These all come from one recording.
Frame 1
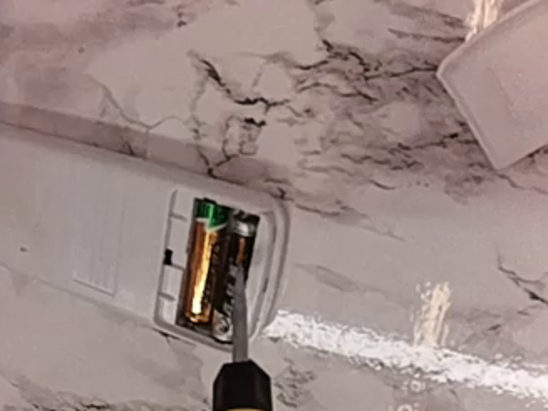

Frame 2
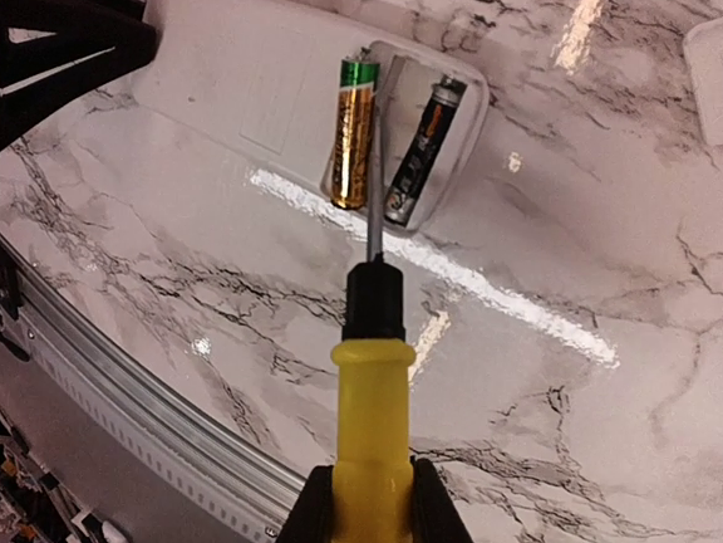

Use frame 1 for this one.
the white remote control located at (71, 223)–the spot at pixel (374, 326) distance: 107 mm
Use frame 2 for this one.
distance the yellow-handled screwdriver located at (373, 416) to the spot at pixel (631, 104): 108 mm
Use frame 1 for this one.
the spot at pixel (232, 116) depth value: 183 mm
